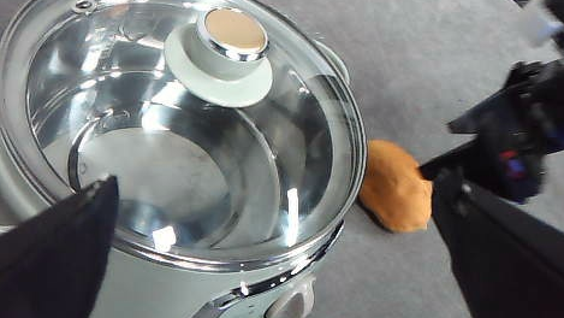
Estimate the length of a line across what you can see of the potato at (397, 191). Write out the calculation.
Physical size ≈ 7.6 cm
Edges: (390, 231), (405, 150)
Size in pixels = sqrt((405 - 390)^2 + (231 - 150)^2) = 82 px
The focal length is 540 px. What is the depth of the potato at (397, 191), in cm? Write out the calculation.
Depth = focal length * physical size / size in pixels = 540 * 7.6 / 82 = 50.0 cm
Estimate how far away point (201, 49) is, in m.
0.320
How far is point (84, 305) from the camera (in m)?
0.112
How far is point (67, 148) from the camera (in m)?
0.402
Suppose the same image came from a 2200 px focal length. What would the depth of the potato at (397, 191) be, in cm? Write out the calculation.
Depth = focal length * physical size / size in pixels = 2200 * 7.6 / 82 = 203.9 cm
